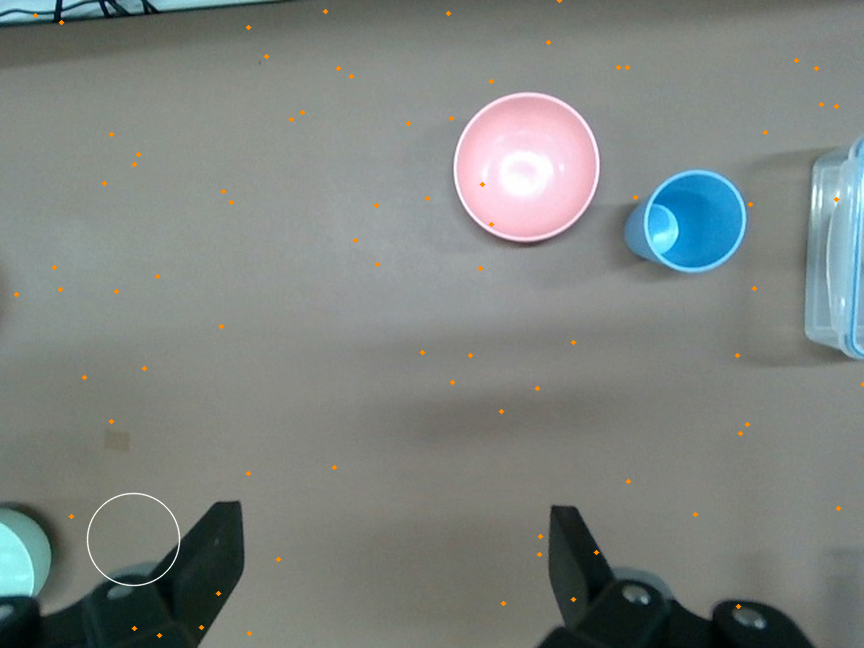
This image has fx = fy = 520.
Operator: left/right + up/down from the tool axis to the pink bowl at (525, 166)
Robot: right by 10.6 cm, up by 17.8 cm
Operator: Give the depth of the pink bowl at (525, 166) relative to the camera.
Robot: 53.1 cm
